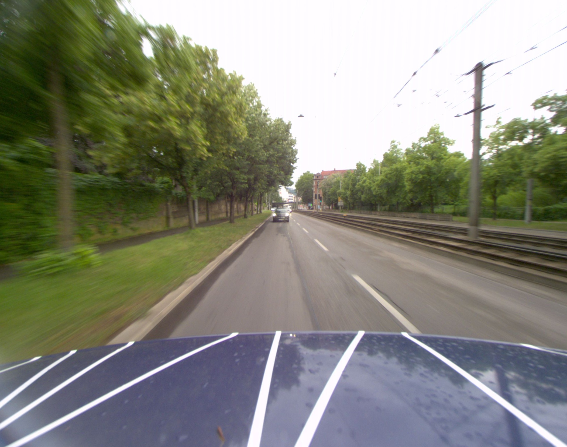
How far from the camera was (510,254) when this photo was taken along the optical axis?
7.84m

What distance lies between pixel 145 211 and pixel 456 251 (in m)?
14.2

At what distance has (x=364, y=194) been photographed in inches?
2237

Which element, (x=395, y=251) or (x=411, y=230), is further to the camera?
(x=411, y=230)

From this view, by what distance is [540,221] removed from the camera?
23.4m

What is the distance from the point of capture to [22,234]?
262 inches

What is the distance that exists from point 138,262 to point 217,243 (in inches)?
144

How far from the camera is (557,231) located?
675 inches

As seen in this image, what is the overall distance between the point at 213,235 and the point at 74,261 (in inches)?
282

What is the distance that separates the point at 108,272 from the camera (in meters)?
5.46

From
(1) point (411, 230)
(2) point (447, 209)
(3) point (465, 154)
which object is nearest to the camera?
(1) point (411, 230)

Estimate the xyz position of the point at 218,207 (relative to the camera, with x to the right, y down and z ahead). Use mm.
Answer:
(-7774, -1908, 28996)

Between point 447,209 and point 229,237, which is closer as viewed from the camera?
point 229,237

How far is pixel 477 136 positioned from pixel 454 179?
80.1 feet

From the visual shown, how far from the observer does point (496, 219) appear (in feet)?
79.9

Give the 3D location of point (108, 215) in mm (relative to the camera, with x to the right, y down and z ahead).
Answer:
(-7620, -375, 10529)

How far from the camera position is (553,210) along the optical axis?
2266 cm

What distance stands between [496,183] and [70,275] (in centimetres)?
3150

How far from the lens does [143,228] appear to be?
13.1 metres

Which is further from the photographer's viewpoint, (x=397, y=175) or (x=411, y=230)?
(x=397, y=175)

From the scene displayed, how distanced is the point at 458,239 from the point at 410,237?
2.07 metres

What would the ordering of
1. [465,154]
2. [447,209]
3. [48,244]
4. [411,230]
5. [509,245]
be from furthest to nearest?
[447,209], [465,154], [411,230], [509,245], [48,244]

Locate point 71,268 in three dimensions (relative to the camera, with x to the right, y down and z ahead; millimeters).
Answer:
(-4086, 854, 4702)
